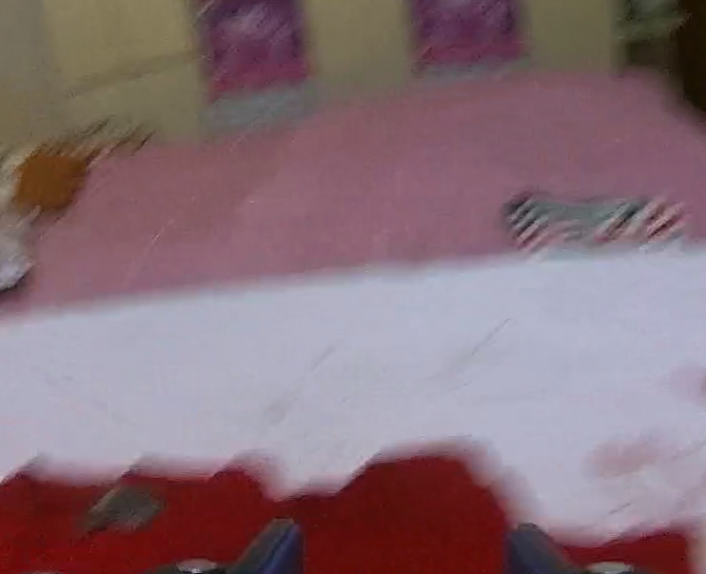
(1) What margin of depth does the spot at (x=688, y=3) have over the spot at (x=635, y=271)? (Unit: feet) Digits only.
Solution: 7.2
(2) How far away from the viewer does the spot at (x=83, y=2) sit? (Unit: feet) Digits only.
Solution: 7.7
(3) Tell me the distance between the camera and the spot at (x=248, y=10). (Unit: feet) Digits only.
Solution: 7.8
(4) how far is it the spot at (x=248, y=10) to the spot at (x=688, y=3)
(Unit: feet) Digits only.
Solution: 5.9
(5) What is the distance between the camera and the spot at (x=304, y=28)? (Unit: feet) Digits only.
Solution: 7.9
